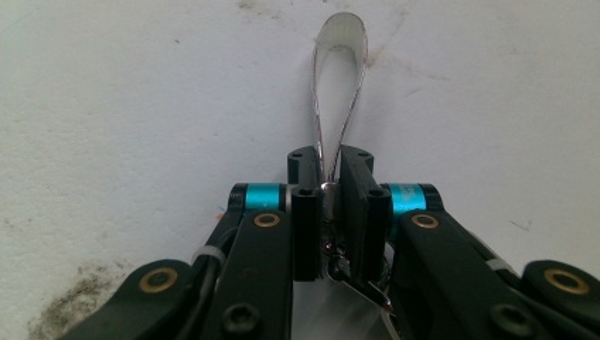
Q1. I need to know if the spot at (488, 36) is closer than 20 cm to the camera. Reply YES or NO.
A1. YES.

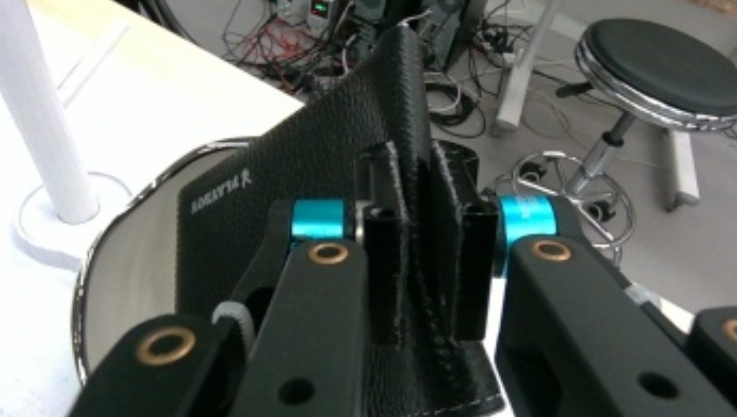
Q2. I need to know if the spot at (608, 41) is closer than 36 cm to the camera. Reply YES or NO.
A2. NO.

